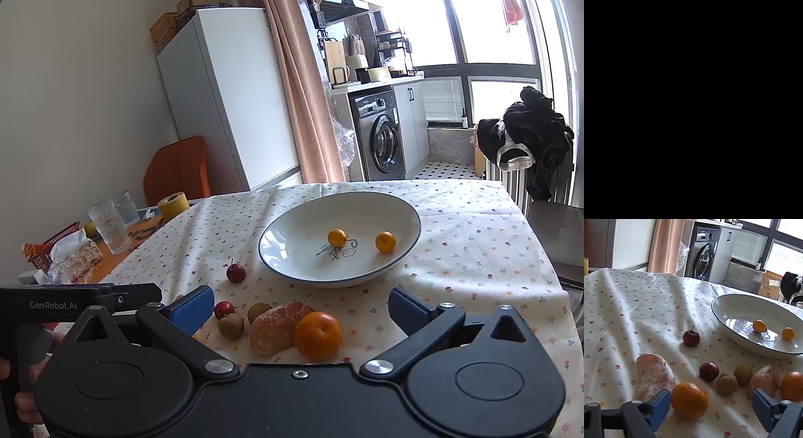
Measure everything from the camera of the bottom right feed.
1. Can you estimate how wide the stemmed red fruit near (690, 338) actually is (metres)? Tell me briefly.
Best guess: 0.027 m.
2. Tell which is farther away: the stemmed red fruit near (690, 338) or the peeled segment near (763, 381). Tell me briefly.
The stemmed red fruit, by depth.
